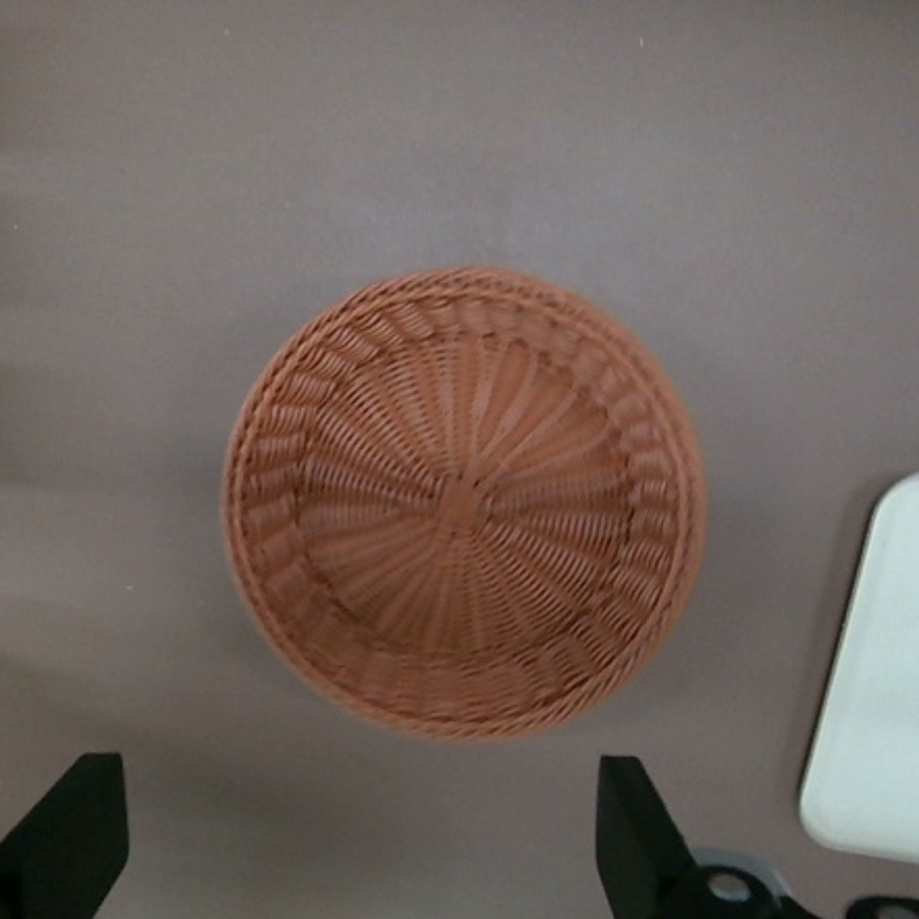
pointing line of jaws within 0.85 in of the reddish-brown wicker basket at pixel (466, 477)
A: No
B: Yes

A

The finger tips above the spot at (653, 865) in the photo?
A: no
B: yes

B

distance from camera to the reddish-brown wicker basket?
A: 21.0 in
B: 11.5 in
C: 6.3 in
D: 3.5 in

A

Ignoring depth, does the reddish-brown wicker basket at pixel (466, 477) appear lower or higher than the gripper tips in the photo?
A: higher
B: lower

A

